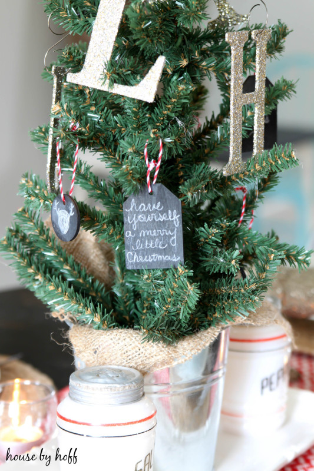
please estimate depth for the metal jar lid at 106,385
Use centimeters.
About 54.9 centimeters.
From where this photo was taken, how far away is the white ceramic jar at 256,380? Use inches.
About 29.5 inches.
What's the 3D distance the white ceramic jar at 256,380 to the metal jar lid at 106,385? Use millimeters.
About 249 millimeters.
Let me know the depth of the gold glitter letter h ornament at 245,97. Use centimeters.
About 61.2 centimeters.
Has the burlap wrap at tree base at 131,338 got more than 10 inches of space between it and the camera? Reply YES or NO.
YES.
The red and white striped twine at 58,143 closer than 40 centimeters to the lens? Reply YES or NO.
NO.
